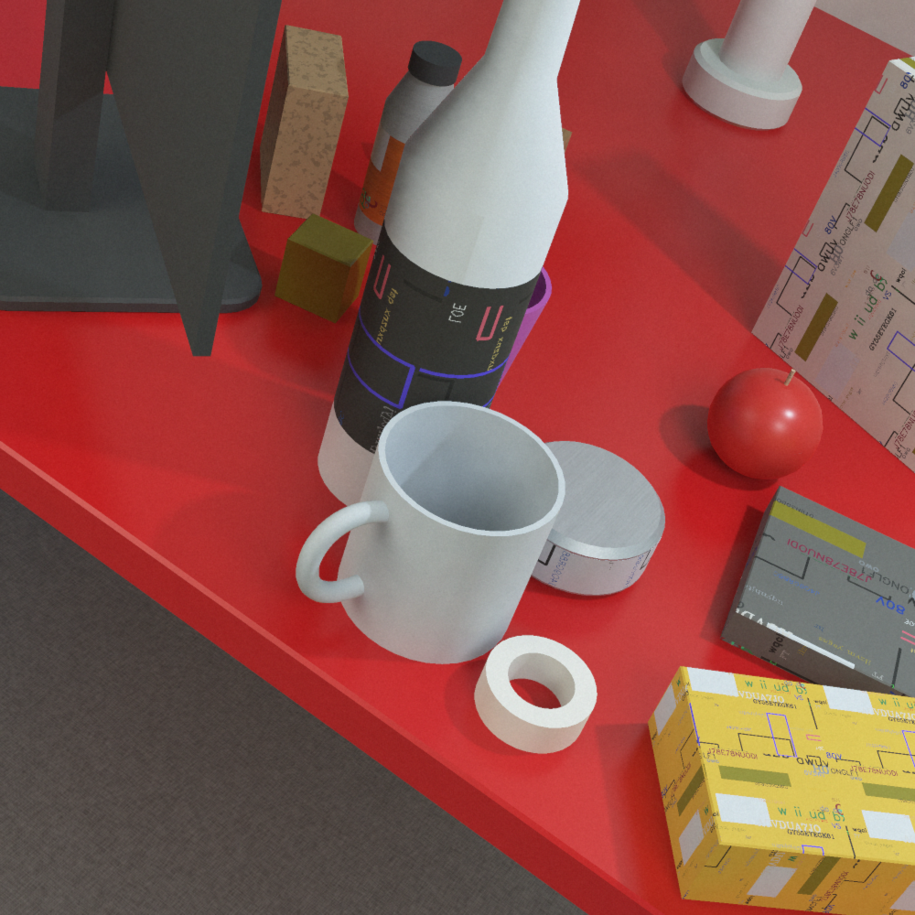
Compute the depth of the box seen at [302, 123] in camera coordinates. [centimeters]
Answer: 86.1
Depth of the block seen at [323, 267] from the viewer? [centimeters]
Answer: 81.5
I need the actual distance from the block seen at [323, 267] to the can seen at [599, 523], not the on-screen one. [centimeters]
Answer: 22.8
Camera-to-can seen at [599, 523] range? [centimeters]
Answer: 71.4
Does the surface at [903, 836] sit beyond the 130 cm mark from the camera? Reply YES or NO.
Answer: NO
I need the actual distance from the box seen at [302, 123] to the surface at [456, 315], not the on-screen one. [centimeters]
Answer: 27.6
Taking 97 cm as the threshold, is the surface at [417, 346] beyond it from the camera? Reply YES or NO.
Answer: NO
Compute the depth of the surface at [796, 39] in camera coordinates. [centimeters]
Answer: 115.7
